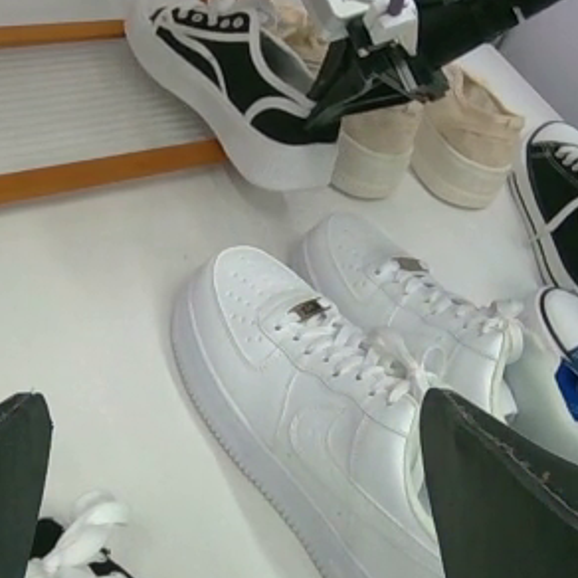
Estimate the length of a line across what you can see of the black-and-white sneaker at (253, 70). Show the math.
True size ≈ 8.2 cm
Endpoints: (203, 118), (283, 44)
Apparent size = √((283 − 203)² + (118 − 44)²) = 109 px
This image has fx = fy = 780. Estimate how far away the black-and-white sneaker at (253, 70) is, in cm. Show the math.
Distance from the camera = focal length × true size / apparent size = 780 × 8.2 / 109 = 58.7 cm
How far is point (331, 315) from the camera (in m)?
0.469
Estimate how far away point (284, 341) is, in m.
0.455
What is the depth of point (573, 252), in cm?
67.1
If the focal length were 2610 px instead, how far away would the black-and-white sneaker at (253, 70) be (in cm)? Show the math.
Distance from the camera = focal length × true size / apparent size = 2610 × 8.2 / 109 = 196.3 cm
